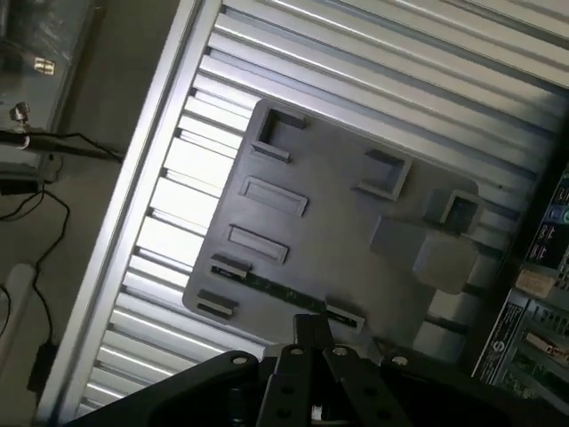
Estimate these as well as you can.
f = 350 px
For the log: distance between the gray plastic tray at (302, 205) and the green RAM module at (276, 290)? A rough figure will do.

My estimate is 0.08 m.

